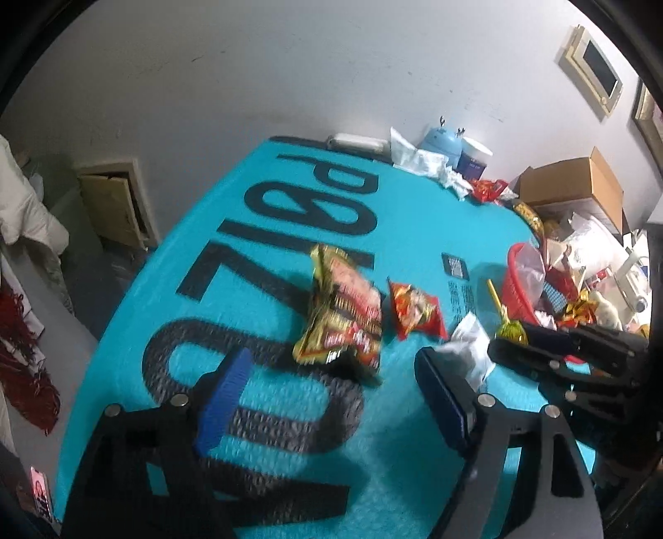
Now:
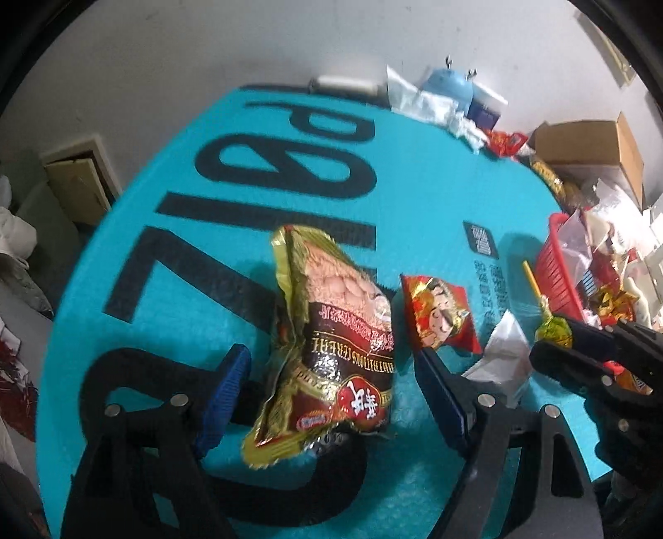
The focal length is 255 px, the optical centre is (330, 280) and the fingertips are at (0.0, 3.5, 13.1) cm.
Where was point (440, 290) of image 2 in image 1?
[415, 292]
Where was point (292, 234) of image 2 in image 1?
[323, 248]
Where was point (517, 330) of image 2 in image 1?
[478, 326]
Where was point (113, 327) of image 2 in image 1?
[185, 302]
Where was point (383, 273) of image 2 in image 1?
[378, 284]
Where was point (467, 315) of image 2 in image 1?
[434, 308]
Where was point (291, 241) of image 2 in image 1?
[322, 253]
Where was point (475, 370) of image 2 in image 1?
[444, 351]
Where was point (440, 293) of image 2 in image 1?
[415, 293]
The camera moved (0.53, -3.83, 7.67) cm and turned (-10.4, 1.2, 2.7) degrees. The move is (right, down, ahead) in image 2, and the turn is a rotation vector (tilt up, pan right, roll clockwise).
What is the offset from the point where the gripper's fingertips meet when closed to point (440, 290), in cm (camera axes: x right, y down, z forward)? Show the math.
In image 1: (415, 292)
Lens distortion: small
With the camera's turn undone = (415, 292) rotated by (10.4, -1.2, -2.7) degrees = (409, 242)
Parallax in y = 242 − 290 = -48 px
Pixels from centre = 242 − 280 = -38 px
Depth = (focal length × move down − pixels from centre × move ahead) ÷ parallax = (255 × (-3.83) − (-38) × 7.67) ÷ (-48) = (-976.65 − (-291.46)) ÷ (-48) = -685.19 ÷ (-48) = 14.3 cm
Right of the camera ≈ 6.6 cm
Down from the camera ≈ 0.6 cm
Offset = (right, down, depth) − fingertips = (6.6, 0.6, 14.3) − (0.0, 3.5, 13.1) = (6.6, -2.9, 1.2) cm
Between the fingers? no
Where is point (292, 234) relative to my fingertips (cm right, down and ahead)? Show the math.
In image 1: (323, 248)
Lens distortion: small
With the camera's turn undone = (323, 248) rotated by (10.4, -1.2, -2.7) degrees = (315, 200)
Parallax in y = 200 − 234 = -34 px
Pixels from centre = 200 − 280 = -80 px
Depth = (focal length × move down − pixels from centre × move ahead) ÷ parallax = (255 × (-3.83) − (-80) × 7.67) ÷ (-34) = (-976.65 − (-613.6)) ÷ (-34) = -363.05 ÷ (-34) = 10.7 cm
Right of the camera = (x − centre x) × depth ÷ focal length = (292 − 330) × 10.7 ÷ 255 = -1.6 cm
Down from the camera = (y − centre y) × depth ÷ focal length = (234 − 280) × 10.7 ÷ 255 = -1.9 cm
Offset = (right, down, depth) − fingertips = (-1.6, -1.9, 10.7) − (0.0, 3.5, 13.1) = (-1.6, -5.4, -2.4) cm
Between the fingers? no
